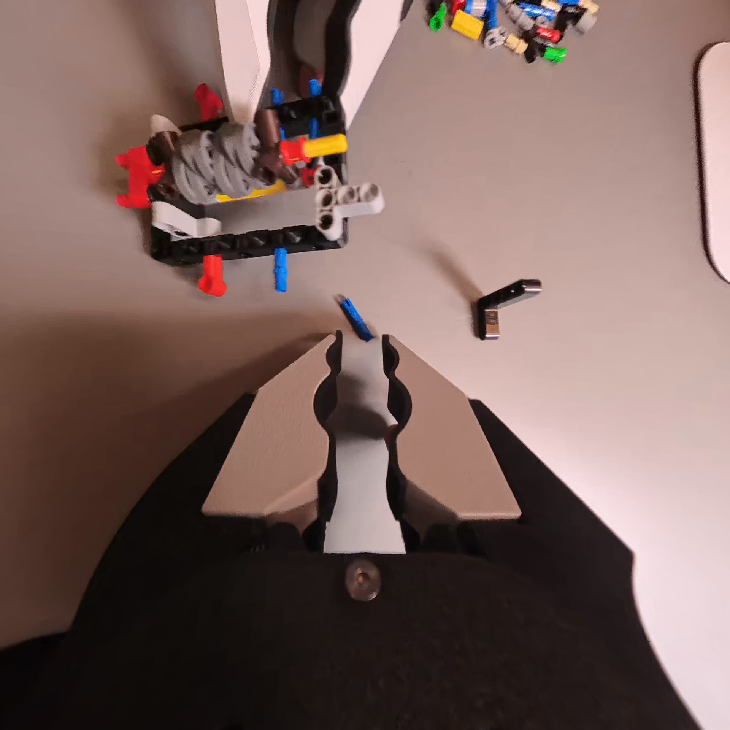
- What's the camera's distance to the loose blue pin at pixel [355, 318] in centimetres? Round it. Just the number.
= 15
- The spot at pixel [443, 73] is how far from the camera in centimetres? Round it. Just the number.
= 17
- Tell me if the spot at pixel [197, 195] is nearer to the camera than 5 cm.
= No
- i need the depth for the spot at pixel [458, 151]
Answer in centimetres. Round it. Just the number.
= 17
